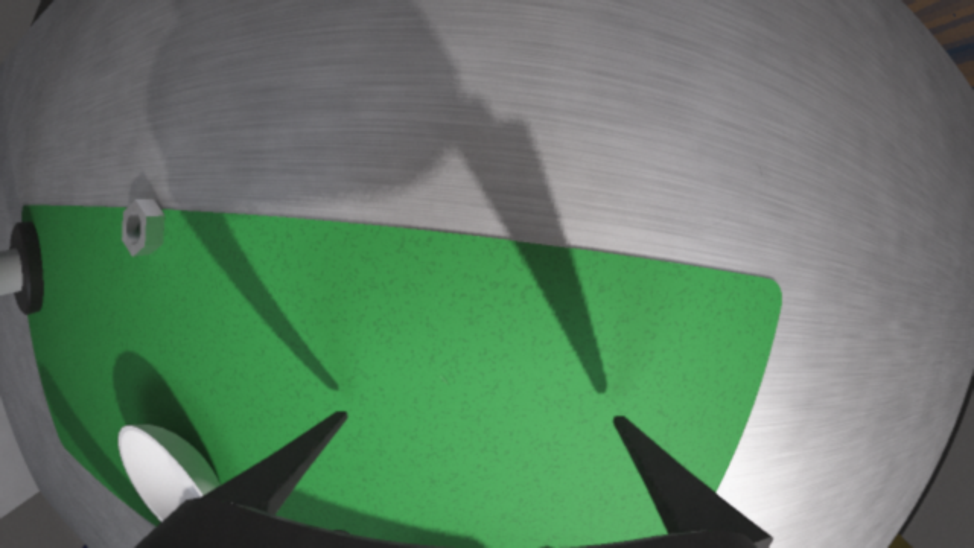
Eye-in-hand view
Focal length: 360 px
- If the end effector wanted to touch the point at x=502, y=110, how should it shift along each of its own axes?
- Right 0.9cm, up 11.8cm and forward 0.8cm.
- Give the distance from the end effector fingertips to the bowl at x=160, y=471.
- Approximately 23.0cm.
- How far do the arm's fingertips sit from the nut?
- Approximately 18.3cm.
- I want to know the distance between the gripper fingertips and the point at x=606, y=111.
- Approximately 12.9cm.
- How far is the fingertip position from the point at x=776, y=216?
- Approximately 15.8cm.
